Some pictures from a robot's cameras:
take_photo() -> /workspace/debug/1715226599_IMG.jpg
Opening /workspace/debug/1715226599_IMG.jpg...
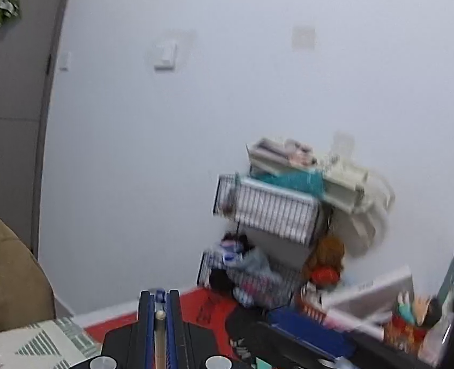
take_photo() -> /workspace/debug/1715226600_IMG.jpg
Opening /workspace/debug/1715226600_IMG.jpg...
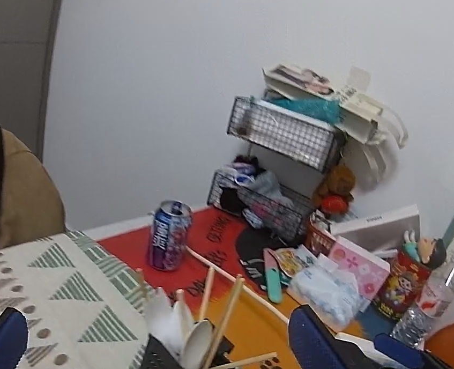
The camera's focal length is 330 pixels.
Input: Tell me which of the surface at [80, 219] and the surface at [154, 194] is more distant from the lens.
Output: The surface at [80, 219].
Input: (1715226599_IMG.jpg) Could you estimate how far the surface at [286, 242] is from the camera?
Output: 33.5 inches.
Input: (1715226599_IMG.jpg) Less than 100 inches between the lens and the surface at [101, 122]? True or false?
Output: True.
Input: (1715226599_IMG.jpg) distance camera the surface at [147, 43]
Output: 44.2 inches.
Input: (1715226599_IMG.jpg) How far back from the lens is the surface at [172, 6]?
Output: 41.4 inches.
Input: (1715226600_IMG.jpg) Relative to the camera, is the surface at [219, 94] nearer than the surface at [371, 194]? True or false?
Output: False.
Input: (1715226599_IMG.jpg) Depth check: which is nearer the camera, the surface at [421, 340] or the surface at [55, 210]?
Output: The surface at [421, 340].
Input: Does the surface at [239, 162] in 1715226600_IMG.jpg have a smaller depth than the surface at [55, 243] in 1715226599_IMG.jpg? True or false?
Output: True.
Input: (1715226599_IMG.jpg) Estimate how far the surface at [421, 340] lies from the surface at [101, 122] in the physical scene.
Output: 51.7 inches.
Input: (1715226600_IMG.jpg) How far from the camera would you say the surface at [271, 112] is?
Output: 28.7 inches.
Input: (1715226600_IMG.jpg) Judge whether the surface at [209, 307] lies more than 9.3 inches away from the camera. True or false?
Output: True.
